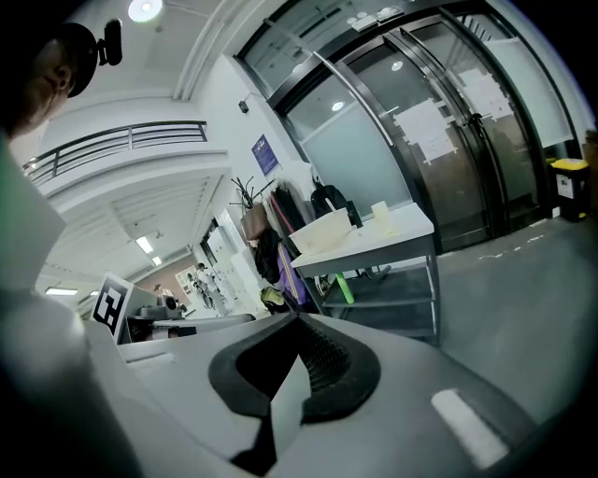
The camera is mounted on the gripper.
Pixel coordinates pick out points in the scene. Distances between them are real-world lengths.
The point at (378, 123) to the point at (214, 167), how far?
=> around 7.4 feet
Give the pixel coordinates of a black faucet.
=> black faucet not found
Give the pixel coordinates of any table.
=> (393, 233)
